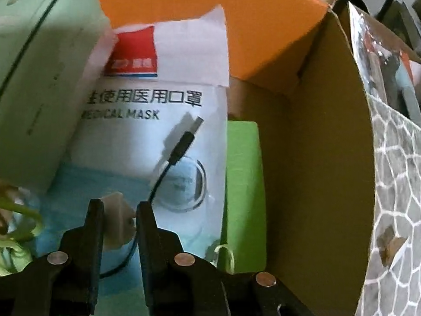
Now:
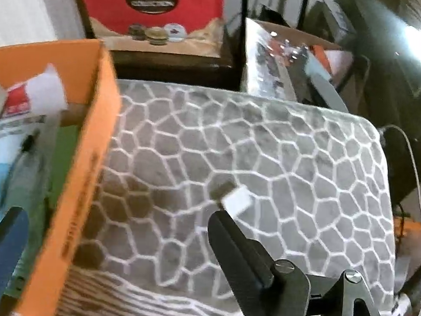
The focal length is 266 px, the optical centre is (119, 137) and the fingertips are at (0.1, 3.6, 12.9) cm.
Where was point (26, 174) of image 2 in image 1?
[173, 204]
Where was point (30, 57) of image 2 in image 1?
out of view
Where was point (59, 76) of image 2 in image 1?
[227, 30]
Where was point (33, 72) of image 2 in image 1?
[175, 11]
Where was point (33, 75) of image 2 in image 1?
[173, 17]
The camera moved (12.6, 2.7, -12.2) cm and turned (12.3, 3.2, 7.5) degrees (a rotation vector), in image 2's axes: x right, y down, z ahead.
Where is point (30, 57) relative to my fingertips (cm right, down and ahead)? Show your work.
In image 1: out of view, so can't triangulate
Depth ≈ 29.1 cm
Right of the camera ≈ -10.5 cm
Down from the camera ≈ -9.4 cm
Offset = (right, down, depth) − fingertips = (-10.5, -9.4, 29.1) − (0.1, 3.6, 12.9) = (-10.6, -13.0, 16.2) cm
Between the fingers? no
